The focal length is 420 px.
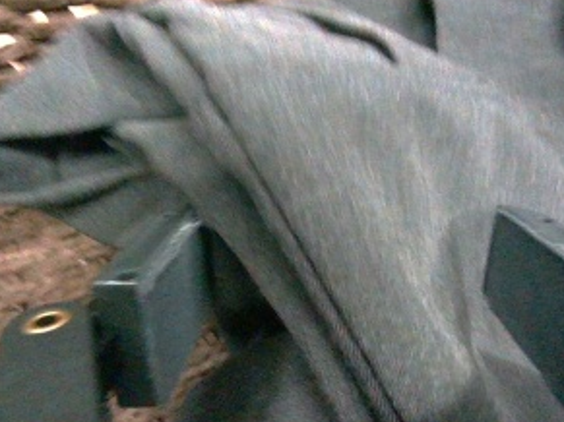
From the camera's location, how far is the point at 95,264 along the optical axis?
5.78 inches

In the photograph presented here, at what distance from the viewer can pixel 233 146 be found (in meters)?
0.077

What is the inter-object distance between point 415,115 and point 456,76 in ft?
0.088

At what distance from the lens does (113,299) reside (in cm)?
6.7

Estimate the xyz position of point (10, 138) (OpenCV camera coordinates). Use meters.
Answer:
(-0.059, -0.016, 0.097)

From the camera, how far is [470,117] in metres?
0.100

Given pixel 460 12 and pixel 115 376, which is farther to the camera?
pixel 460 12

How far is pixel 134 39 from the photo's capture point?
8.7 centimetres

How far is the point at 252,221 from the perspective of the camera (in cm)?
8.3

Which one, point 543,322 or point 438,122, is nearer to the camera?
point 543,322

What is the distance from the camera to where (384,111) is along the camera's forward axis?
87 millimetres

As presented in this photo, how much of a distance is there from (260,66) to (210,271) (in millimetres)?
46

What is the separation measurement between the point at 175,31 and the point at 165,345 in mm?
60

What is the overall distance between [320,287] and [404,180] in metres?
0.031

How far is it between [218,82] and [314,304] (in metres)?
0.044

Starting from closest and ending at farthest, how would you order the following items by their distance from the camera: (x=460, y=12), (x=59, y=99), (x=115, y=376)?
(x=115, y=376) < (x=59, y=99) < (x=460, y=12)

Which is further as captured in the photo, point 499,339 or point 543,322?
point 499,339

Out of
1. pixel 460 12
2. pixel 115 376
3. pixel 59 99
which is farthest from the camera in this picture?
pixel 460 12

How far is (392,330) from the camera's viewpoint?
7.2 centimetres

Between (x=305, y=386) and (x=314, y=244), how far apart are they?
0.104 ft

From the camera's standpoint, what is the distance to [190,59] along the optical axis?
0.082m

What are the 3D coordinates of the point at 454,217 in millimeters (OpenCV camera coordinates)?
(41, 2, 96)

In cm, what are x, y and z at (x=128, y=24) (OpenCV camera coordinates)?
(-3.1, -3.8, 8.9)
